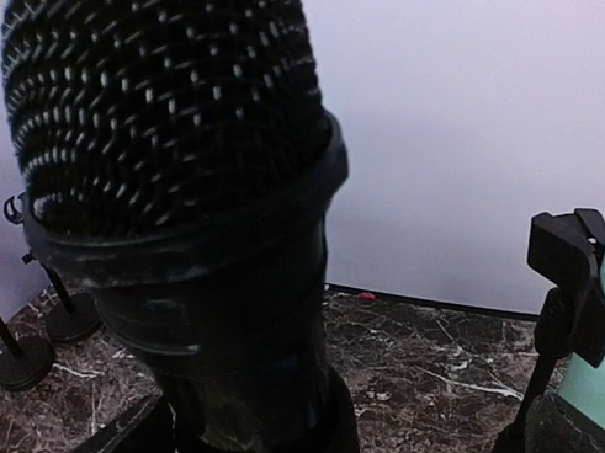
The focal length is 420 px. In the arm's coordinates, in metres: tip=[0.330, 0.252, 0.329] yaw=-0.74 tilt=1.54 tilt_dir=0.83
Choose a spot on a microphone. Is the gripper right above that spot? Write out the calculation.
Microphone: at (180, 149)
Going straight down, the gripper lands at: (349, 425)
Error right in the picture ≈ -0.017 m
Error up in the picture ≈ -0.013 m (measured in the arm's xy plane; from this camera angle, the point appears above the landing spot)
Picture right, in the arm's axes = (cos(yaw), sin(yaw)) = (cos(-0.74), sin(-0.74)) = (0.738, -0.674)
Picture up, in the arm's axes = (-sin(yaw), cos(yaw)) = (0.674, 0.738)
Move = error right × picture right + error up × picture up = -0.017 × (0.738, -0.674) + (-0.013) × (0.674, 0.738) = (-0.021, 0.002) m
New position = tip + move = (0.330, 0.252) + (-0.021, 0.002) = (0.309, 0.254) m
Length of the move = √((-0.021)² + 0.002²) = 0.021 m
Lined up (within 0.02 m)? 0.021 ≥ 0.02, so no
